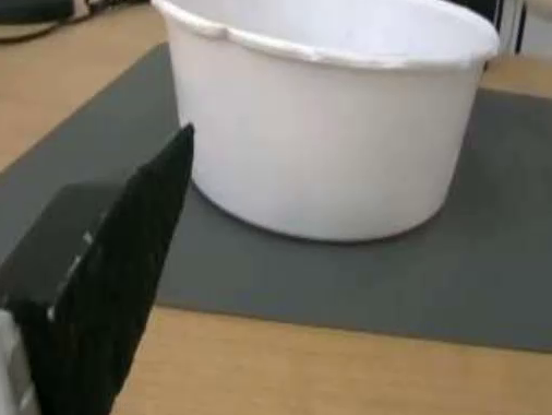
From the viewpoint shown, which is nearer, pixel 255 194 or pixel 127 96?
pixel 255 194

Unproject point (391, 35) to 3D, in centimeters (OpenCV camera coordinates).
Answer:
(9.6, -10.8, 42.7)

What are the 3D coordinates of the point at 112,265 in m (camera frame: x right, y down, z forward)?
(-0.028, 0.007, 0.099)

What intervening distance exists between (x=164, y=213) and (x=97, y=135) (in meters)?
0.310

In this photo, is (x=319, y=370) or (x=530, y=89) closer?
(x=319, y=370)

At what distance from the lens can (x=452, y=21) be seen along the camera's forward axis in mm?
376

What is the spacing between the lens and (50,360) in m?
0.085

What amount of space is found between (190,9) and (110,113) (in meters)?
0.105

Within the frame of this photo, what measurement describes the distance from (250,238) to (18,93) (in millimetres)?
265

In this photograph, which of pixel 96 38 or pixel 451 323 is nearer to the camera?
pixel 451 323

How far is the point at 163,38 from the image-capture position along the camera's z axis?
2.115ft

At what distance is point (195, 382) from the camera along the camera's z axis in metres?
0.231

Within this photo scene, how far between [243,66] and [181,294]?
0.295ft

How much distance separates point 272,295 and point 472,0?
49.0cm

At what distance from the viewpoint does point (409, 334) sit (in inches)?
10.00

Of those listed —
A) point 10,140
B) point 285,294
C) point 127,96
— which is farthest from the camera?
point 127,96

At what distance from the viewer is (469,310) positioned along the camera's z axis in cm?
26.8

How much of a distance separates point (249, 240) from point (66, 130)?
0.181m

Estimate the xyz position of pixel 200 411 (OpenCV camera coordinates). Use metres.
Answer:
(-0.029, 0.060, 0.221)

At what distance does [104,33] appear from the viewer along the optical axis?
64.6cm

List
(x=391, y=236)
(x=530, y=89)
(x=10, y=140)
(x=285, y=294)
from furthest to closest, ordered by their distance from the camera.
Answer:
1. (x=530, y=89)
2. (x=10, y=140)
3. (x=391, y=236)
4. (x=285, y=294)

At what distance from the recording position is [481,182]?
0.387 meters

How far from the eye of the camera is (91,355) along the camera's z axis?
0.308 ft
